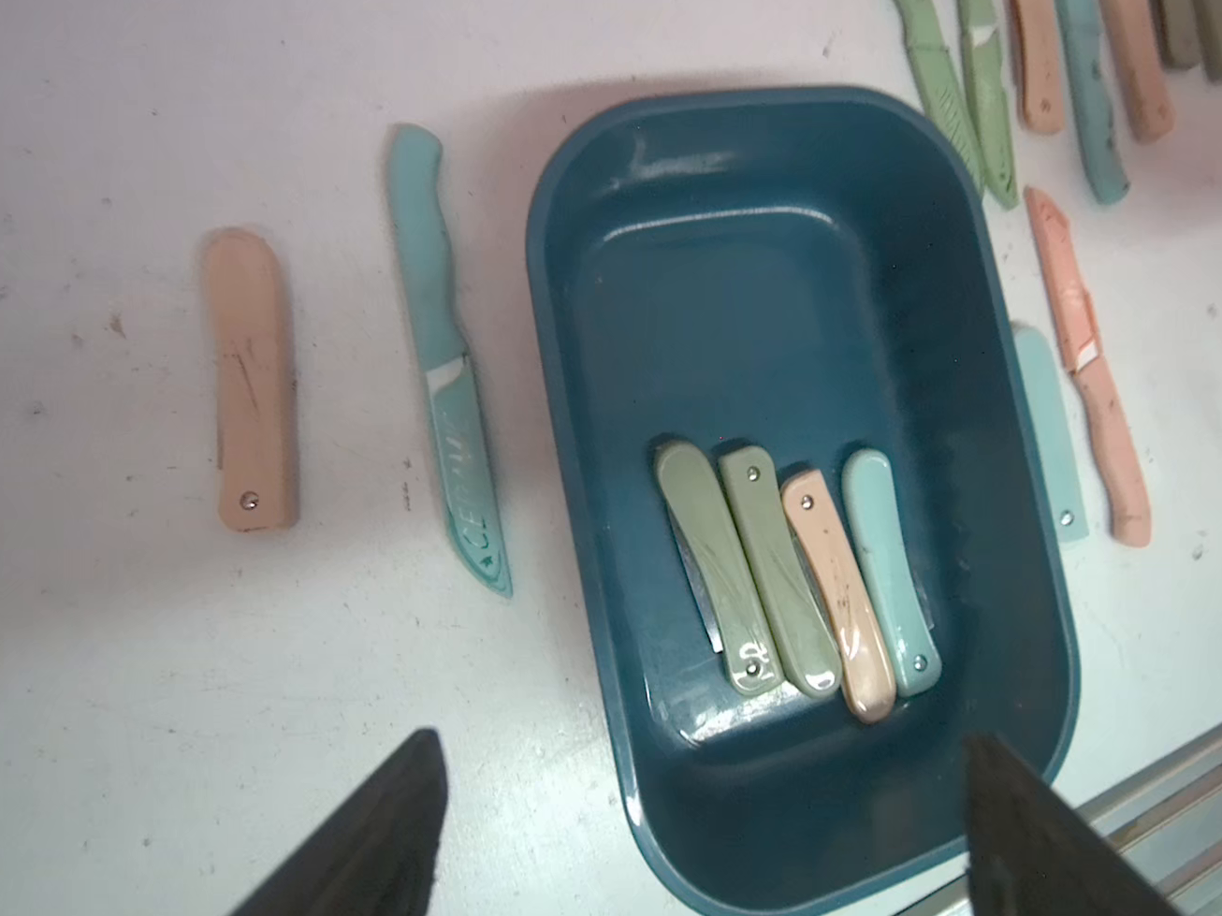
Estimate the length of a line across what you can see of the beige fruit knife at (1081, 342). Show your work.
True size ≈ 16.8 cm
Edges: (1038, 189), (1139, 546)
Size in the image = √((1139 - 1038)² + (546 - 189)²) = 371 px
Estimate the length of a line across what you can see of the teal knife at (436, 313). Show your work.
True size ≈ 16.2 cm
Edges: (406, 125), (480, 579)
Size in the image = √((480 - 406)² + (579 - 125)²) = 460 px
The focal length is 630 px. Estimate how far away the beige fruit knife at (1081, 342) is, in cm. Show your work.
Distance from the camera = focal length · true size / size in the image = 630 · 16.8 / 371 = 28.5 cm
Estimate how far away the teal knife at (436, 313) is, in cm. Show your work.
Distance from the camera = focal length · true size / size in the image = 630 · 16.2 / 460 = 22.2 cm
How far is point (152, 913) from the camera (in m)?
0.20
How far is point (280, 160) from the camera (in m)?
0.23
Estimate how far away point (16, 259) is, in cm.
21.0
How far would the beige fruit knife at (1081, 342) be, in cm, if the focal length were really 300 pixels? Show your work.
Distance from the camera = focal length · true size / size in the image = 300 · 16.8 / 371 = 13.6 cm
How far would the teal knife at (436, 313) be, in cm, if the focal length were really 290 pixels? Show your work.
Distance from the camera = focal length · true size / size in the image = 290 · 16.2 / 460 = 10.2 cm
